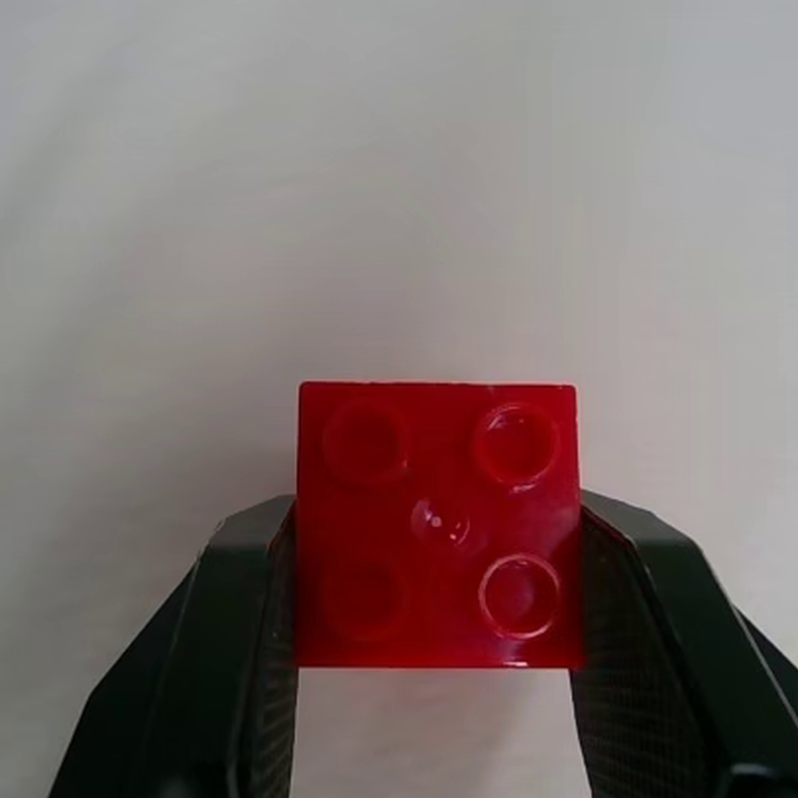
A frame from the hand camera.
How far should the jaws open to grab the red cube in mm? approx. 31 millimetres
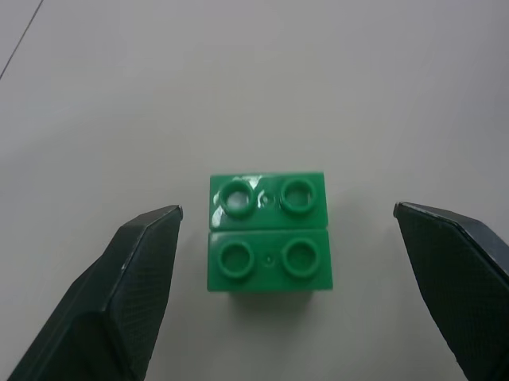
How far should the jaws open to grab the green cube in mm? approx. 35 millimetres
